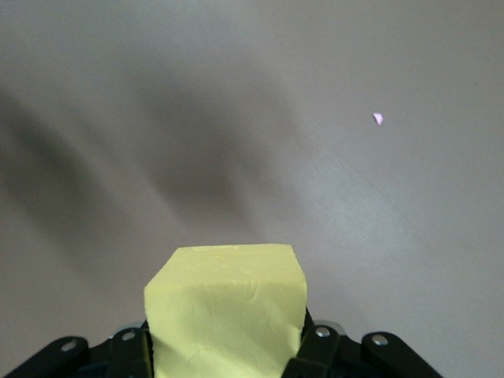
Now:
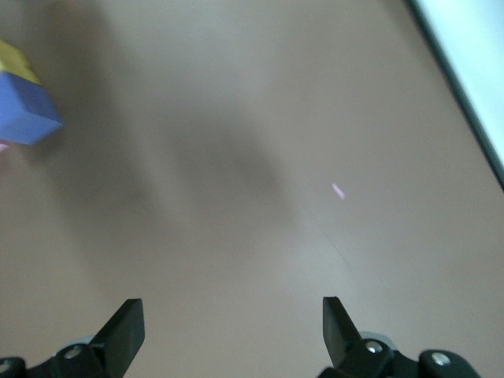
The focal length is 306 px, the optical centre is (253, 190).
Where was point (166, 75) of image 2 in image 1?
out of view
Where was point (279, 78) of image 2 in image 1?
out of view
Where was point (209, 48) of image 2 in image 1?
out of view
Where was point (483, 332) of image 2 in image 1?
out of view
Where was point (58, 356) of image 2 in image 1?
on the gripper
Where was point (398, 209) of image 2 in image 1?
[458, 123]
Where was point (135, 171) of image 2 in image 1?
[92, 142]
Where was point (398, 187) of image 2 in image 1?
[455, 91]
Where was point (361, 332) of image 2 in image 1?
[423, 290]
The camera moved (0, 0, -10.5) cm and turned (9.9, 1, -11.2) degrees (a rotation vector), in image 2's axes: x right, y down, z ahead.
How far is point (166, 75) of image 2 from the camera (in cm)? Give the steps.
In image 1: out of view, so can't triangulate
Depth by eye: about 41.2 cm
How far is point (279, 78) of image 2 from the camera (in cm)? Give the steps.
In image 1: out of view, so can't triangulate
Depth by eye: about 40.0 cm
